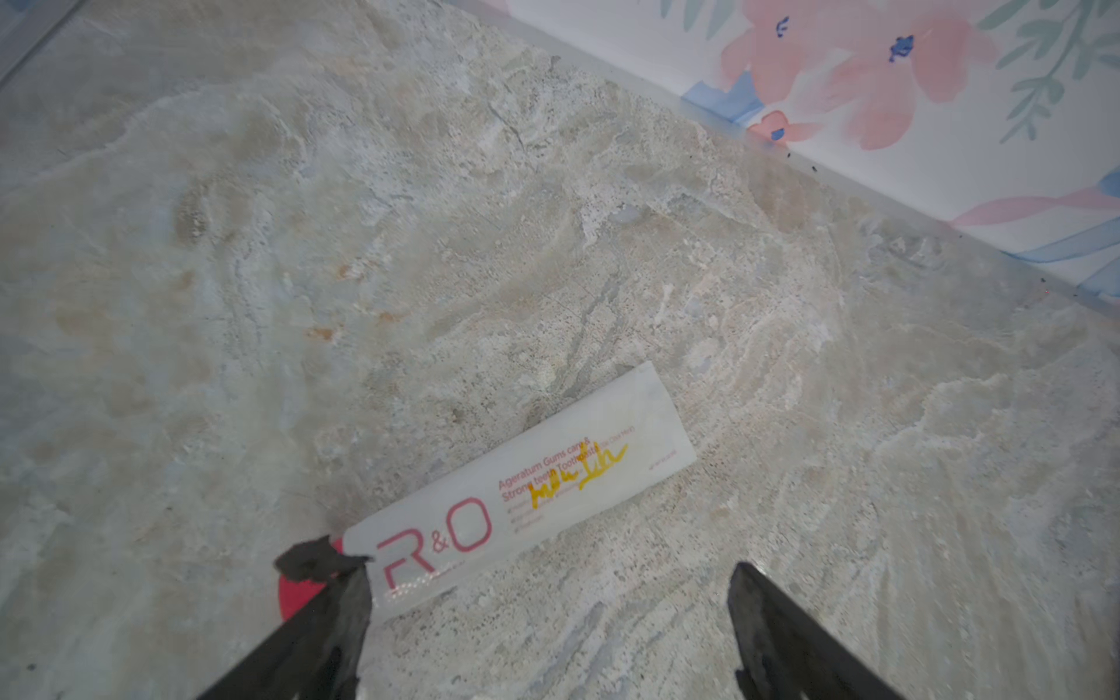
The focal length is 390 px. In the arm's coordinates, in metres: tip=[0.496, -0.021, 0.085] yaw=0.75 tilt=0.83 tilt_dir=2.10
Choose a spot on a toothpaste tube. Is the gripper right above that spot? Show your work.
Toothpaste tube: pixel (522, 490)
Where the gripper would land: (523, 549)
Gap right in the picture: about -0.001 m
Gap up in the picture: about 0.018 m
Picture right, in the arm's axes = (cos(yaw), sin(yaw)) = (cos(0.75), sin(0.75)) = (0.732, 0.682)
Picture up, in the arm's axes = (-sin(yaw), cos(yaw)) = (-0.682, 0.732)
Move = gap right * picture right + gap up * picture up = -0.001 * (0.732, 0.682) + 0.018 * (-0.682, 0.732) = (-0.013, 0.012) m
Target = tip + move = (0.496, -0.021) + (-0.013, 0.012) = (0.483, -0.009) m
Distance to move = sqrt((-0.013)^2 + 0.012^2) = 0.018 m
Lined up (within 0.02 m)? 0.018 < 0.02, so yes
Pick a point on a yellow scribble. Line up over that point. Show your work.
Yellow scribble: pixel (576, 479)
Where the gripper would land: (523, 549)
Gap right in the picture: about 0.021 m
Gap up in the picture: about 0.023 m
Picture right, in the arm's axes = (cos(yaw), sin(yaw)) = (cos(0.75), sin(0.75)) = (0.732, 0.682)
Picture up, in the arm's axes = (-sin(yaw), cos(yaw)) = (-0.682, 0.732)
Move = gap right * picture right + gap up * picture up = 0.021 * (0.732, 0.682) + 0.023 * (-0.682, 0.732) = (0.000, 0.031) m
Target = tip + move = (0.496, -0.021) + (0.000, 0.031) = (0.496, 0.010) m
Distance to move = sqrt(0.000^2 + 0.031^2) = 0.031 m
Already lined up (within 0.02 m)? 0.031 >= 0.02, so no
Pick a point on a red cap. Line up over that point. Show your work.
Red cap: pixel (287, 597)
Where the gripper would land: (523, 549)
Gap right in the picture: about -0.070 m
Gap up in the picture: about -0.010 m
Picture right, in the arm's axes = (cos(yaw), sin(yaw)) = (cos(0.75), sin(0.75)) = (0.732, 0.682)
Picture up, in the arm's axes = (-sin(yaw), cos(yaw)) = (-0.682, 0.732)
Move = gap right * picture right + gap up * picture up = -0.070 * (0.732, 0.682) + (-0.010) * (-0.682, 0.732) = (-0.044, -0.055) m
Target = tip + move = (0.496, -0.021) + (-0.044, -0.055) = (0.452, -0.076) m
Distance to move = sqrt((-0.044)^2 + (-0.055)^2) = 0.070 m
Already lined up (within 0.02 m)? 0.070 >= 0.02, so no
